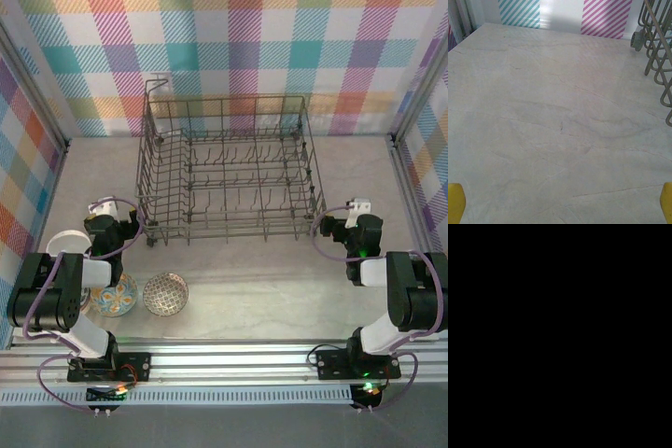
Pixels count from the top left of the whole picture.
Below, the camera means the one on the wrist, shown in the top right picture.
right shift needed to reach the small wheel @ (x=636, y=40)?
Yes
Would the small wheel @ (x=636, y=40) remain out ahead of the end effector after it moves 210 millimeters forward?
Yes
